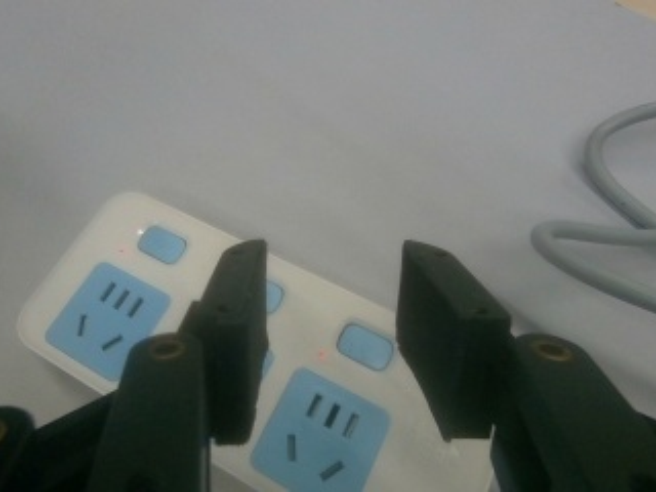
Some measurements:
Prompt: depth of the point at (13, 185) relative to the point at (468, 396), how much more
(in centimetres) Roughly is fine.
Response: 13

Prompt: Can you tell how far the point at (607, 271) is from the camera? (in centimetres) Roughly is fine.
Response: 18

Prompt: i need the depth for the point at (515, 423)
(in centimetres) Roughly is fine.
Response: 7

